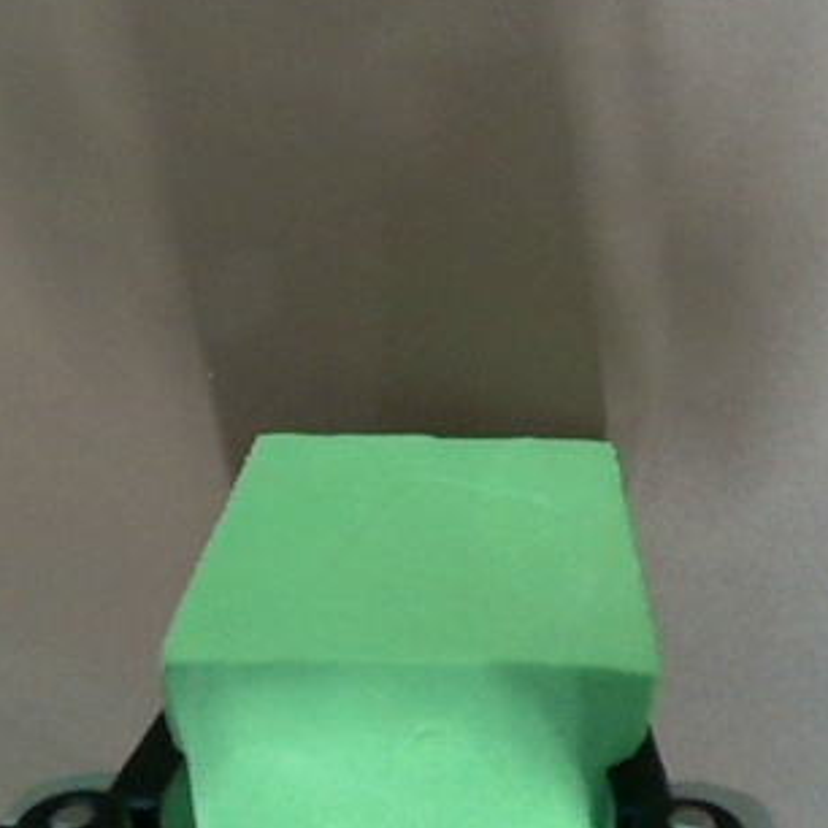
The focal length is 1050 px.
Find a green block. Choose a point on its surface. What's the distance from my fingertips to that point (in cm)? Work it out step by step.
Where the fingertips would meet: pixel (410, 760), depth ~ 16.4 cm
Green block: pixel (409, 648), depth ~ 12.3 cm
Forward = object depth - fingertip depth = 12.3 - 16.4 = -4.1 cm
Right of the fingertips ~ 0.2 cm
Down from the fingertips ~ -2.9 cm
Distance = sqrt(forward**2 + right**2 + down**2) = sqrt((-4.1)**2 + 0.2**2 + (-2.9)**2) = 5.0 cm
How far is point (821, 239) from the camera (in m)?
0.158
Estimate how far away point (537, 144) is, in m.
0.164
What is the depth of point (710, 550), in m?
0.181
